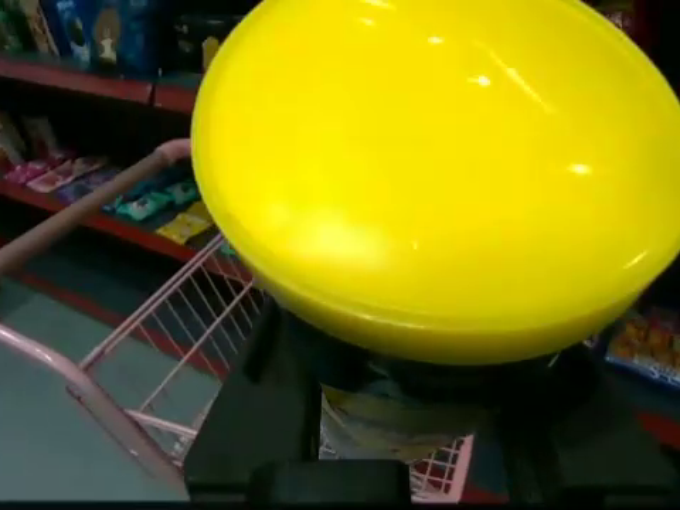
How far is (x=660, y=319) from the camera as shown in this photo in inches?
33.00

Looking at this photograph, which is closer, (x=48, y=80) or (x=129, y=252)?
(x=48, y=80)

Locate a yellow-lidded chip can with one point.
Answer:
[444,169]

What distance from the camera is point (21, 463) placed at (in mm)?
1374

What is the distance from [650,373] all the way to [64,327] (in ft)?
6.111

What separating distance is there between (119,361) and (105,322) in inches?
7.35

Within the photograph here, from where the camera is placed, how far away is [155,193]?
136.1 centimetres

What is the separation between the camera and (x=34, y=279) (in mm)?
1845

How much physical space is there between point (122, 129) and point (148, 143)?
11.0 centimetres

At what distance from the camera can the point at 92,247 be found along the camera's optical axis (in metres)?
1.923

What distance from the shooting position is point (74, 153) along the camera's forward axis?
162.3cm

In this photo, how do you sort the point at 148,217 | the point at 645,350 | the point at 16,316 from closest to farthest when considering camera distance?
the point at 645,350, the point at 148,217, the point at 16,316

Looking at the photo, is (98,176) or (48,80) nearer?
(48,80)

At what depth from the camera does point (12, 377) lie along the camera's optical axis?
160.1cm

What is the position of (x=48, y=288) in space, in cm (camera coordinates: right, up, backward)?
(-111.8, -13.0, -181.9)

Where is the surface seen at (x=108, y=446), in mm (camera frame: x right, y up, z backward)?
(-683, -570, -1379)

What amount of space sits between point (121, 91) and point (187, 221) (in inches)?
16.63

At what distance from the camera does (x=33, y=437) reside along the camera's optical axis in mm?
1432
